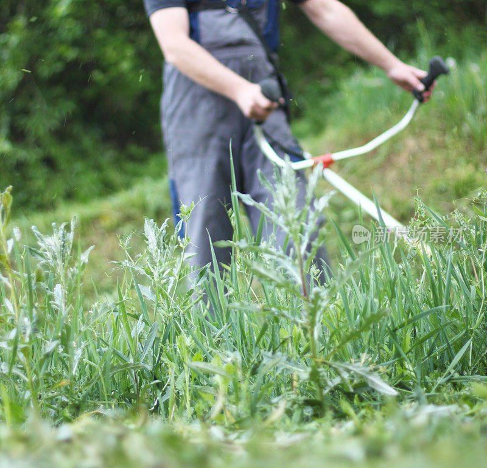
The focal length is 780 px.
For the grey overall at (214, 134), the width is 41 centimetres.
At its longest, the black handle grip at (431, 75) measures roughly 14 centimetres.
